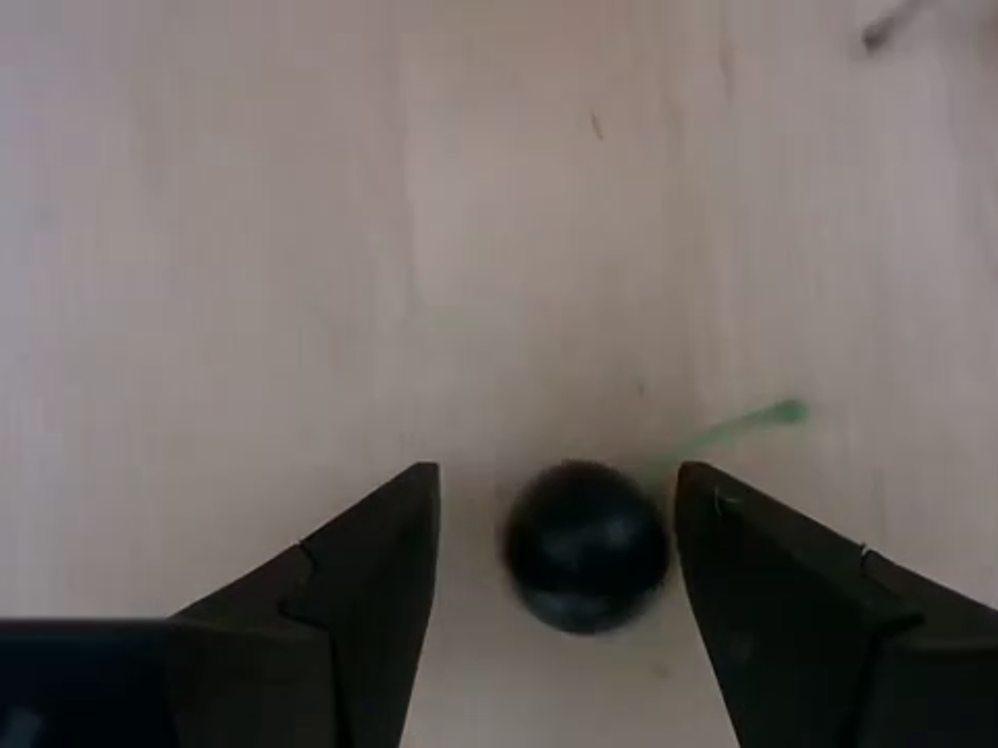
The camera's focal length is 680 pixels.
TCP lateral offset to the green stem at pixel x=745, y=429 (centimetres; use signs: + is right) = +3.2
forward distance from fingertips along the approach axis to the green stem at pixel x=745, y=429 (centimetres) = 0.9
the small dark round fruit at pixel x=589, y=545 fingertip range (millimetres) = 9
